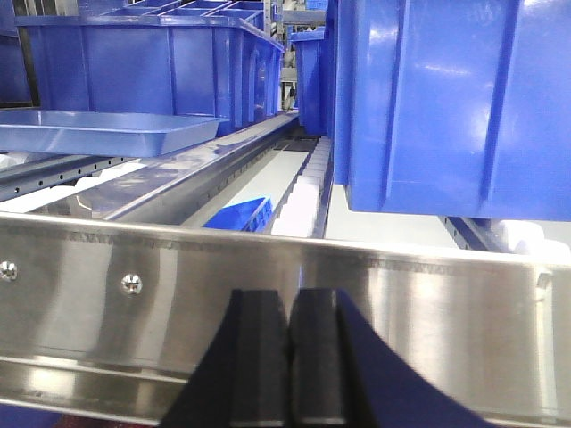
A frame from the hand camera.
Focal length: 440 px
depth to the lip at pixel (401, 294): 0.18 metres
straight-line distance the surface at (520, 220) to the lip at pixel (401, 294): 0.18 metres
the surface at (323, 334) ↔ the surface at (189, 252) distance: 0.11 metres
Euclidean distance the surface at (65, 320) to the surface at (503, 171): 0.27 metres
